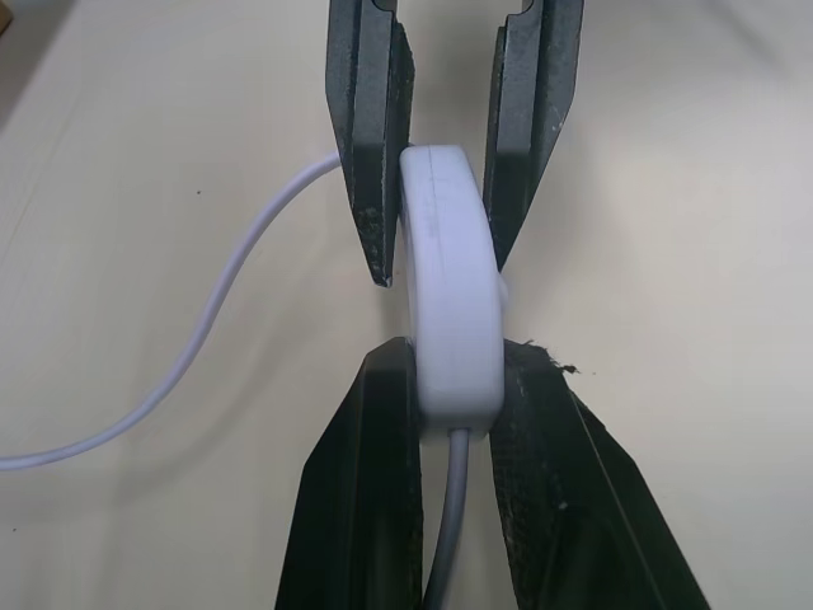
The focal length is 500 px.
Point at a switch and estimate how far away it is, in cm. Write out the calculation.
Pixel: (446, 298)
Edges: (411, 291), (500, 284)
Size in the image = sqrt((500 - 411)**2 + (291 - 284)**2) = 89 px
True size ~ 1.4 cm
Depth = focal length * true size / size in the image = 500 * 1.4 / 89 = 7.9 cm
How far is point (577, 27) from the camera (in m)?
0.095
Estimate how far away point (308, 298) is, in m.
0.188
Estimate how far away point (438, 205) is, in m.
0.084
